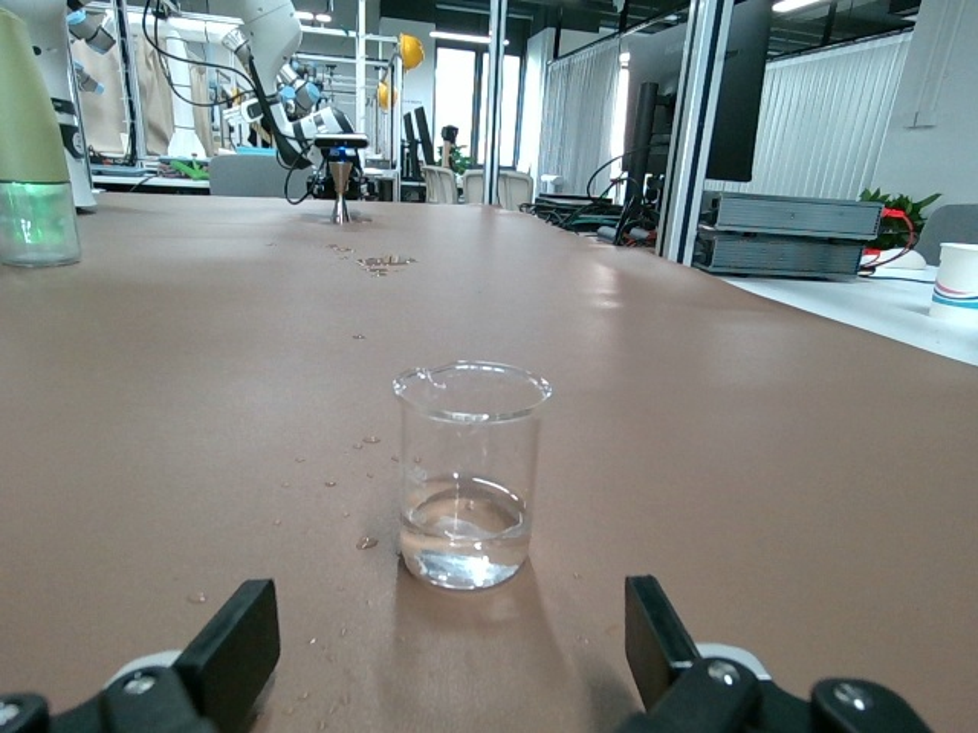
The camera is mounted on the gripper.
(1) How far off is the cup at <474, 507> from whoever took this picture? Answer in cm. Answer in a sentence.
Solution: The distance between the lens and the cup at <474, 507> is 18.5 cm.
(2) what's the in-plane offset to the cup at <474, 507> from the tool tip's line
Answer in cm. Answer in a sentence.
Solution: The end effector points straight at the cup at <474, 507> after shifting 0.5 cm right and 1.4 cm up.
